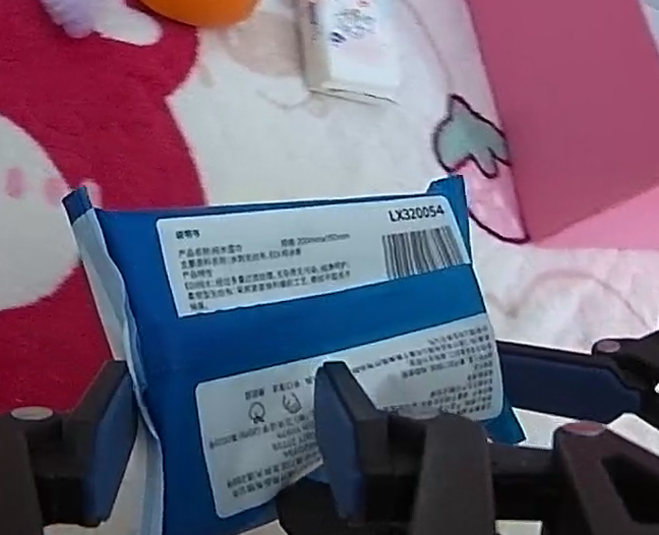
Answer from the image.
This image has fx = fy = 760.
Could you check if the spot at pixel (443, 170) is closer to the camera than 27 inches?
Yes
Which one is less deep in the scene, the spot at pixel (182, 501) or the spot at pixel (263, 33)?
The spot at pixel (182, 501)
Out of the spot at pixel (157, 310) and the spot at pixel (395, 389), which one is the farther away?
The spot at pixel (395, 389)
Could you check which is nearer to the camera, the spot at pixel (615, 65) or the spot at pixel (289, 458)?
The spot at pixel (289, 458)
